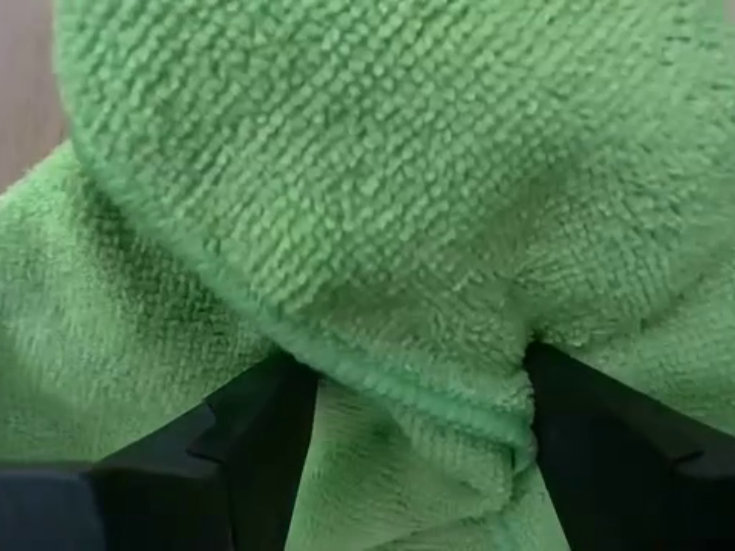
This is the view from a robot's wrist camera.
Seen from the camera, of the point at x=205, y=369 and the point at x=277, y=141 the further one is the point at x=205, y=369.
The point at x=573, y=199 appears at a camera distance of 85 mm.
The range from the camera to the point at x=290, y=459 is 84 mm.
